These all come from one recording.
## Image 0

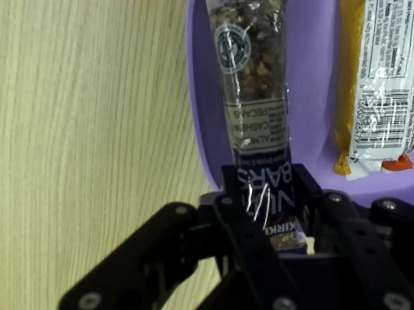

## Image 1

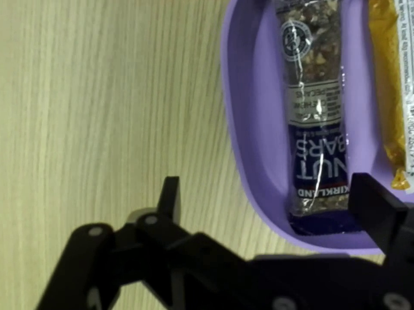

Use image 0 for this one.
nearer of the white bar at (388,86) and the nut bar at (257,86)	the nut bar
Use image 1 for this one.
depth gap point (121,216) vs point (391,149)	1.6 inches
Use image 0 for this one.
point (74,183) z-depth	9.1 inches
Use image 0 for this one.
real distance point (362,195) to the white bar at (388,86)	3.0 inches
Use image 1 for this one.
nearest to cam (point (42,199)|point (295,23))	point (295,23)
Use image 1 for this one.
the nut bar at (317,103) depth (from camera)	7.5 inches
